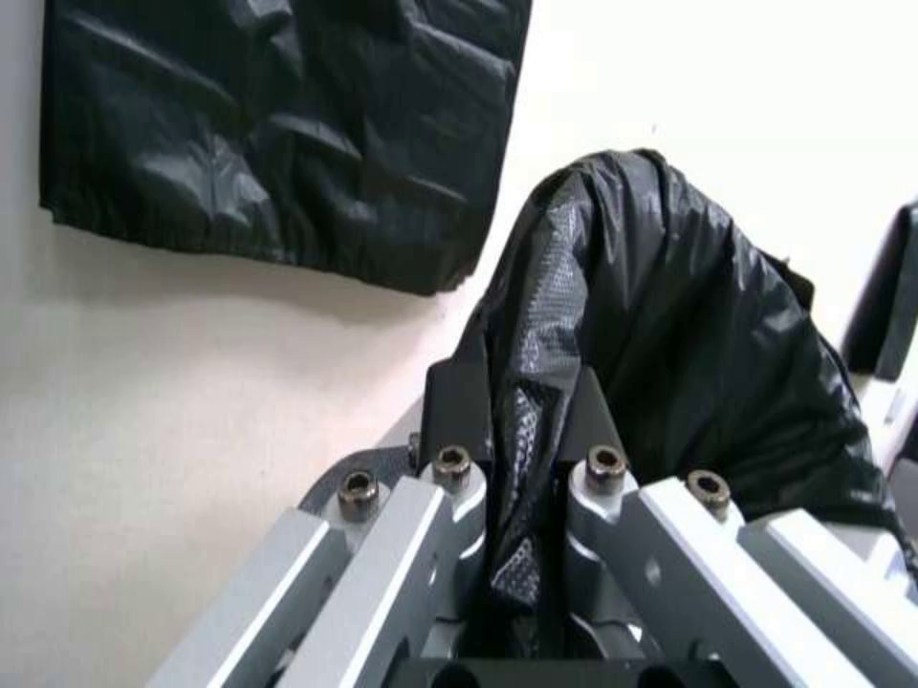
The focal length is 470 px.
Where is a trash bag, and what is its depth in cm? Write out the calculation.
Pixel: (326, 135)
Edge pixels: (41, 147), (504, 147)
Size in the image = 504 − 41 = 463 px
Physical size ≈ 32.1 cm
Distance from the camera = focal length × physical size ÷ size in the image = 470 × 32.1 ÷ 463 = 32.6 cm
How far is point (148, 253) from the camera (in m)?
0.35
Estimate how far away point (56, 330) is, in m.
0.33
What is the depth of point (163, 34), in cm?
26.9
